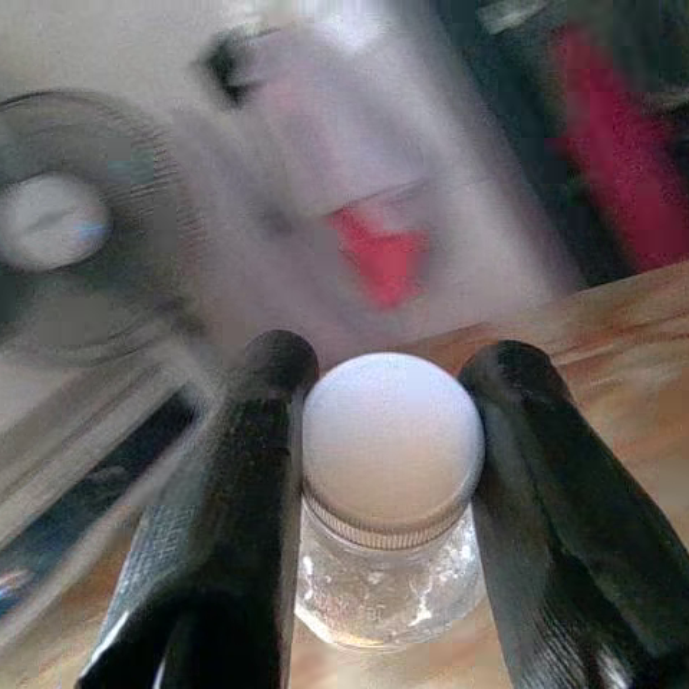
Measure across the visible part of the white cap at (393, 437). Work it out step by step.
True span: about 2.9 cm
Edges: (393, 353), (393, 549)
Span in the image = 549 - 353 = 196 px
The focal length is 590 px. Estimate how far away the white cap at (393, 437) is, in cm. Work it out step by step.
Distance = focal length * true span / span in the image = 590 * 2.9 / 196 = 8.7 cm
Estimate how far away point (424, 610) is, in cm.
10.4
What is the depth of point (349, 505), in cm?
8.0
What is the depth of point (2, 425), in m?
0.934
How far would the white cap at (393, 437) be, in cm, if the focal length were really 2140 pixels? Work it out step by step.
Distance = focal length * true span / span in the image = 2140 * 2.9 / 196 = 31.7 cm
